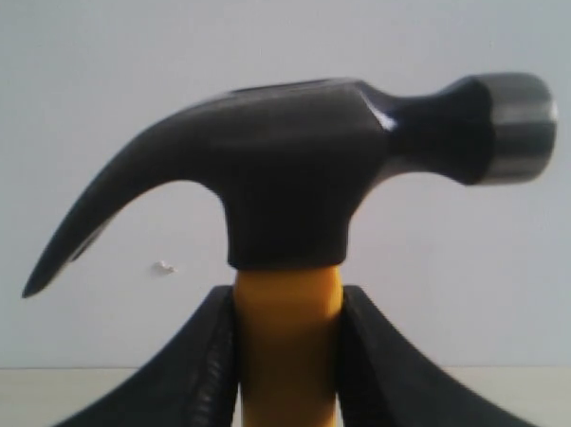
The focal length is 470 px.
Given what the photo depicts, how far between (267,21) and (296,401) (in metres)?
0.340

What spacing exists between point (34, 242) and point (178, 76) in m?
0.212

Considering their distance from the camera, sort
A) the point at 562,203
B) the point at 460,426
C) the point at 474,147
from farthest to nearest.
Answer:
the point at 562,203 > the point at 474,147 > the point at 460,426

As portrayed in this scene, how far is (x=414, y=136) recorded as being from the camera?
0.287ft

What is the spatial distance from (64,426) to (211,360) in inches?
1.04

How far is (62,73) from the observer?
0.385 m

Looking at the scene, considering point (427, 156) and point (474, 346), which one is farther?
point (474, 346)

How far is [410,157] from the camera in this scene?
0.089m

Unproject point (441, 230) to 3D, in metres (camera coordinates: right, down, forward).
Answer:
(0.154, 0.017, 0.466)

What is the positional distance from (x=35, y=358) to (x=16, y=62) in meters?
0.308

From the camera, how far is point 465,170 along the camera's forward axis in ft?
0.292

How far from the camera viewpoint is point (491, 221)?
18.27 inches

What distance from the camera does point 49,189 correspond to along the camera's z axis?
423mm

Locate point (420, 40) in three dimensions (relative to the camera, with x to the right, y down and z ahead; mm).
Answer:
(114, -147, 393)

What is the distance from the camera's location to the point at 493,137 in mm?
84

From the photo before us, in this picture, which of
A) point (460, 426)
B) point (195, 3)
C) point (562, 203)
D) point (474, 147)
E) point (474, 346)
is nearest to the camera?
point (460, 426)

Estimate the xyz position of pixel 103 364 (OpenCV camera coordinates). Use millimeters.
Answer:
(-196, 163, 514)

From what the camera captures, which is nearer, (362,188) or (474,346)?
(362,188)

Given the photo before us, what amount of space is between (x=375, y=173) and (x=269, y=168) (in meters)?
0.020

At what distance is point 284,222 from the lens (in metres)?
0.090

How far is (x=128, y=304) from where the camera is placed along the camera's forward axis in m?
0.483

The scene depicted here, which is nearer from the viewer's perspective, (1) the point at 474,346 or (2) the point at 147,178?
(2) the point at 147,178

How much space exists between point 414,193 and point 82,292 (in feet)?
1.118
